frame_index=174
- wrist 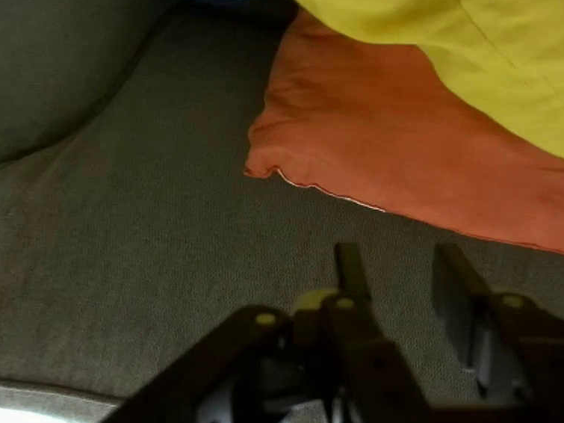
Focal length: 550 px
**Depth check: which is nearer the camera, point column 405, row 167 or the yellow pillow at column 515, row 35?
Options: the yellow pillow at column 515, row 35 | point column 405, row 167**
the yellow pillow at column 515, row 35

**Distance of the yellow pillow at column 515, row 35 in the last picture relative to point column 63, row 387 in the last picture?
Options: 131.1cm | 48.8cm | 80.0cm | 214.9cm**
48.8cm

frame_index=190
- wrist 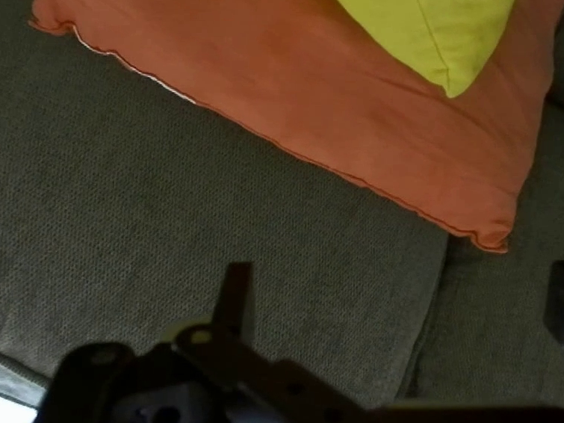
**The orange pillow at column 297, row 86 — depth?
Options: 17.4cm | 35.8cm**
35.8cm

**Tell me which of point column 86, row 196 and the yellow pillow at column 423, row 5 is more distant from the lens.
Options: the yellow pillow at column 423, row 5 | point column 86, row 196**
point column 86, row 196

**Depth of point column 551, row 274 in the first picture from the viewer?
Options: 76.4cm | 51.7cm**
51.7cm

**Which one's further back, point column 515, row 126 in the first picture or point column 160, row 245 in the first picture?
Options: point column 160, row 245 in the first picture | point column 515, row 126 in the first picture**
point column 160, row 245 in the first picture

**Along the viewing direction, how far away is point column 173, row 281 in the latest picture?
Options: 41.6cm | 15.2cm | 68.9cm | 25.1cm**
41.6cm

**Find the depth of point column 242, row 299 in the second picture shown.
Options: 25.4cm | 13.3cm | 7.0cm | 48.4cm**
13.3cm

